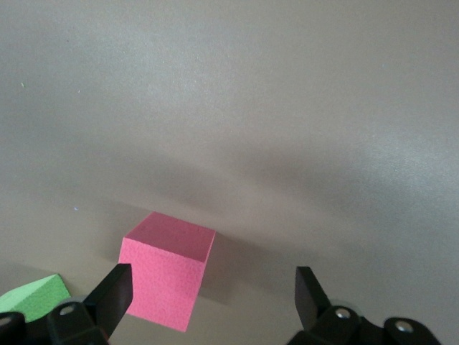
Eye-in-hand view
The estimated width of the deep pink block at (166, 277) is 61 mm.
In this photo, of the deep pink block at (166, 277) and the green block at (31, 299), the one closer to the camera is the deep pink block.
